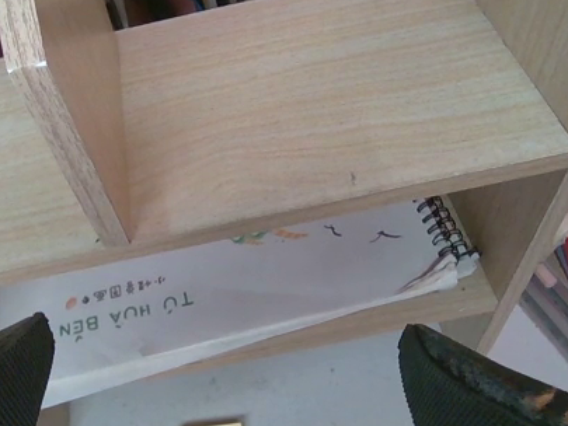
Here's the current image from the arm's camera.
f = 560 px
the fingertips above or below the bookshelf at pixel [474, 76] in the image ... below
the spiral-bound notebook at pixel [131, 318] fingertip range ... 19.7 cm
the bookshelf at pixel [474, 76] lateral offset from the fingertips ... right by 10.8 cm
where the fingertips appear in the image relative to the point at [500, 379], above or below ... above
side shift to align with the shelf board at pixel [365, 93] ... right by 6.1 cm
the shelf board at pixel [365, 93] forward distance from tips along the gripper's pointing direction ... 13.9 cm
